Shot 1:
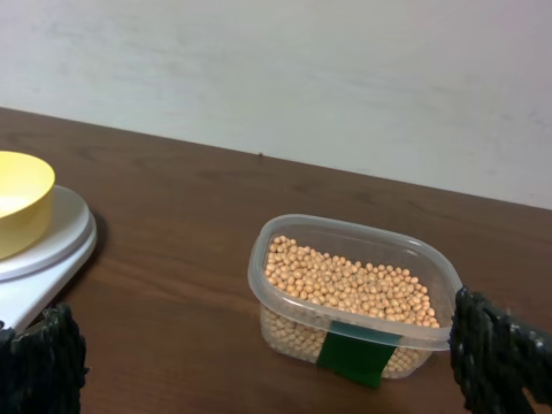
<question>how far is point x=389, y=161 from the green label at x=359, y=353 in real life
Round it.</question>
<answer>Roughly 40cm.</answer>
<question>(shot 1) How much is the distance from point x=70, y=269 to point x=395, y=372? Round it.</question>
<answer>~27cm</answer>
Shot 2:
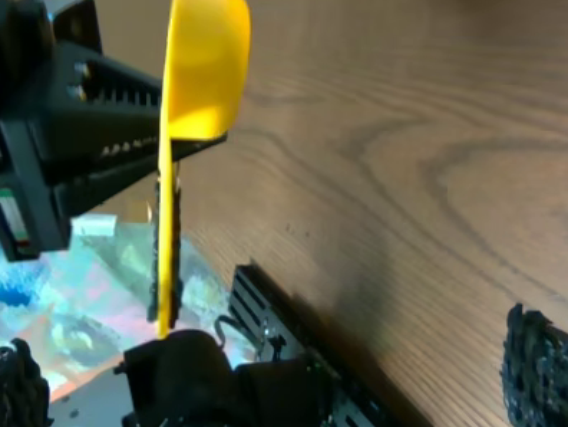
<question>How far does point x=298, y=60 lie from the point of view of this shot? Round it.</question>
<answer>Point x=298, y=60 sits about 49cm away.</answer>
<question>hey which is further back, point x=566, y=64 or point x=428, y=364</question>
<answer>Looks like point x=428, y=364.</answer>
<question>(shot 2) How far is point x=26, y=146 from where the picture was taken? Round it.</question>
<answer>Somewhere near 16cm.</answer>
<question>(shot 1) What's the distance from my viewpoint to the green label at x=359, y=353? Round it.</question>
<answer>About 26cm from the camera.</answer>
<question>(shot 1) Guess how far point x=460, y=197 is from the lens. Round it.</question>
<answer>Roughly 60cm.</answer>
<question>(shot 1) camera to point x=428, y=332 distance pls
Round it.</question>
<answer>The depth is 24cm.</answer>
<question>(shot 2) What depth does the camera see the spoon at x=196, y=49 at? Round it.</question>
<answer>Maybe 16cm.</answer>
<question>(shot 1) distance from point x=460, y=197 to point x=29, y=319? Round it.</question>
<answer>It comes to 59cm.</answer>
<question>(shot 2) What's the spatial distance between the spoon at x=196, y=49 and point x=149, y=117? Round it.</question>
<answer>About 3cm.</answer>
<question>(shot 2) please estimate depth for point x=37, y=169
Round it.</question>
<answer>Roughly 17cm.</answer>
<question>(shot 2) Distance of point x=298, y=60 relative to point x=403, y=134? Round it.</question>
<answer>Around 19cm.</answer>
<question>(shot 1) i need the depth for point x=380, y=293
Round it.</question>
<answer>It's about 30cm away.</answer>
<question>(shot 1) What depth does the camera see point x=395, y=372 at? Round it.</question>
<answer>28cm from the camera.</answer>
